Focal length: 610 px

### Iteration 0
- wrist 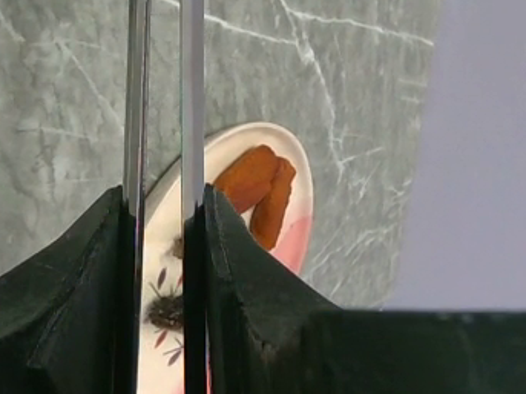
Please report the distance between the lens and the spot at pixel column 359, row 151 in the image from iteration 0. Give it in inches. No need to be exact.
22 inches.
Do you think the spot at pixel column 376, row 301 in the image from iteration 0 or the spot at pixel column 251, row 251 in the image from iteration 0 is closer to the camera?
The spot at pixel column 251, row 251 in the image from iteration 0.

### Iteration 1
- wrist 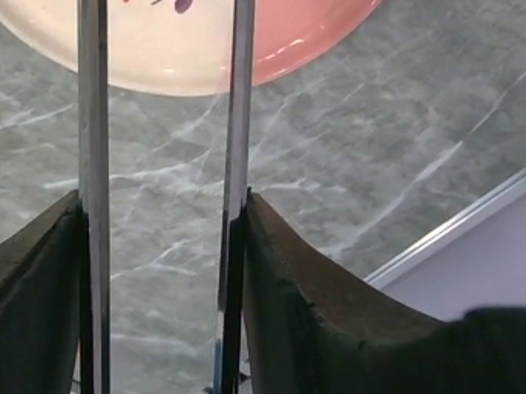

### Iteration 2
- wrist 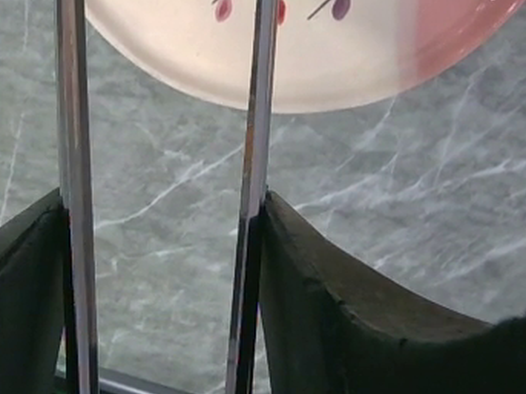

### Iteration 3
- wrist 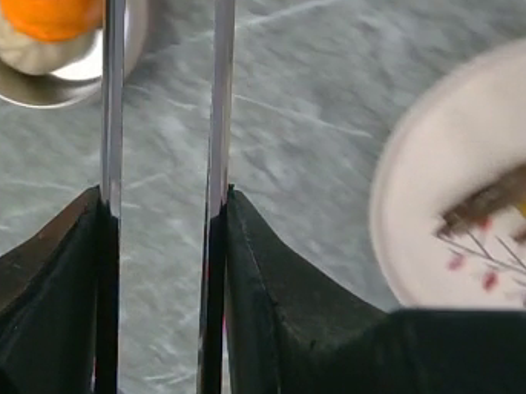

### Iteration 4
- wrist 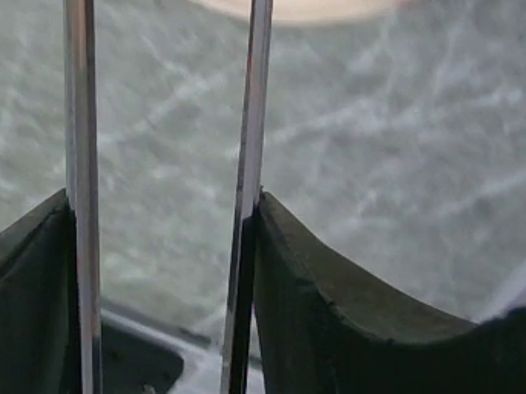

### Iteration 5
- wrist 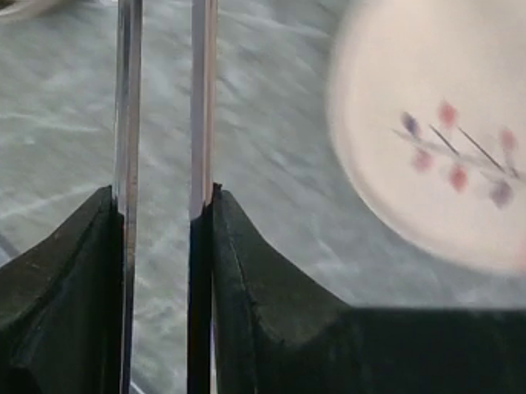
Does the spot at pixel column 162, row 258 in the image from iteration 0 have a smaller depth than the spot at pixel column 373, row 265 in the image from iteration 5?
Yes.
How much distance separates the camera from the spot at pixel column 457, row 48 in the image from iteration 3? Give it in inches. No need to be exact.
13 inches.
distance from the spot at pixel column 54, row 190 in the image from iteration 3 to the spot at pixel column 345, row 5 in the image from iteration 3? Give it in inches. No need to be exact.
9 inches.
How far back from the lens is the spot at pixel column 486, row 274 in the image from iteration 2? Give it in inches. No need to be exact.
14 inches.
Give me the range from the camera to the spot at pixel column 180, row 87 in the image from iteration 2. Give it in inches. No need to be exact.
10 inches.
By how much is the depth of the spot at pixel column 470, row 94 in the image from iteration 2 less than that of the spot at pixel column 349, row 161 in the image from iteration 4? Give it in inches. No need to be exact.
2 inches.
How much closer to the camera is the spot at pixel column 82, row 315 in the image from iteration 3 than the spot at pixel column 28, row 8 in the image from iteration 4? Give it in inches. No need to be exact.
7 inches.
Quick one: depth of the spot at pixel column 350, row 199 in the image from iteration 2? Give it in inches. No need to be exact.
13 inches.
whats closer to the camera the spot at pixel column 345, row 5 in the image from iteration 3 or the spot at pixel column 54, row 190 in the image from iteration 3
The spot at pixel column 345, row 5 in the image from iteration 3.
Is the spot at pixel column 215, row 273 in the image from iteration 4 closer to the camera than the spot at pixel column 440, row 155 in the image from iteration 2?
No.
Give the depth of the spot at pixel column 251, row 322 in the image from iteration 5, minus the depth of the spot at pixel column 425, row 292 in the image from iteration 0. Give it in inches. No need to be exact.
-28 inches.
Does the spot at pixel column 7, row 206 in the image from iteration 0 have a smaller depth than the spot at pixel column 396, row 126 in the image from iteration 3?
Yes.
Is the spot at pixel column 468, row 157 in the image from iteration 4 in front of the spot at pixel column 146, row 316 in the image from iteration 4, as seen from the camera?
Yes.
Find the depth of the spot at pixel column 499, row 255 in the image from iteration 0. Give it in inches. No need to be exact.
28 inches.
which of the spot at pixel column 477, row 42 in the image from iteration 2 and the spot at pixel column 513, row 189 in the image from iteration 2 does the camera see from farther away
The spot at pixel column 513, row 189 in the image from iteration 2.
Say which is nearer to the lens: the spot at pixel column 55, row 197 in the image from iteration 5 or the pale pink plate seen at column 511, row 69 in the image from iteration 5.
The pale pink plate seen at column 511, row 69 in the image from iteration 5.
